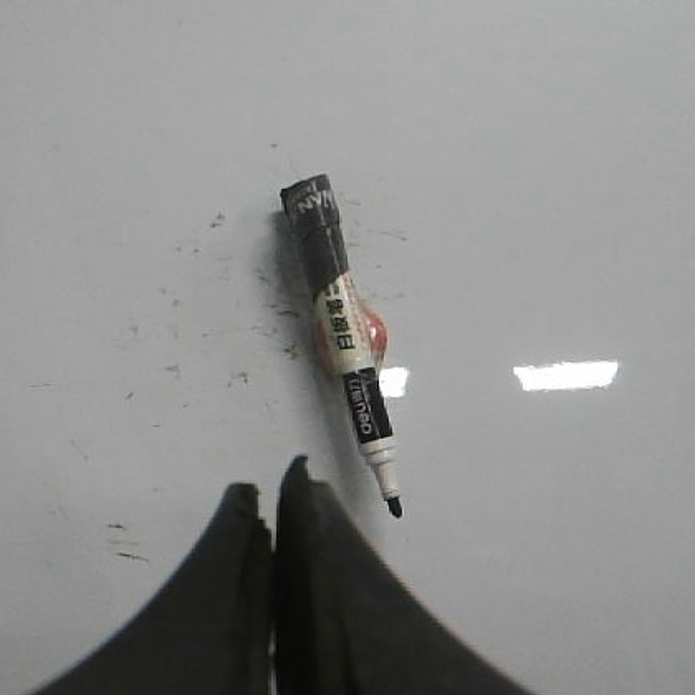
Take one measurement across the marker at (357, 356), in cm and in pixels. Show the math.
Actual span ≈ 13.1 cm
Edge pixels: (304, 181), (400, 493)
Span in the image = √((400 − 304)² + (493 − 181)²) = 326 px
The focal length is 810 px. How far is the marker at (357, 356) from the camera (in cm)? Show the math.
Distance from the camera = focal length × actual span / span in the image = 810 × 13.1 / 326 = 32.5 cm
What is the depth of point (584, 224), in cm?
35.1
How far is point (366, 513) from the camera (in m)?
0.341
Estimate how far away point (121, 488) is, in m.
0.343
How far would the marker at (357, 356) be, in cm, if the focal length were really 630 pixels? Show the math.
Distance from the camera = focal length × actual span / span in the image = 630 × 13.1 / 326 = 25.3 cm
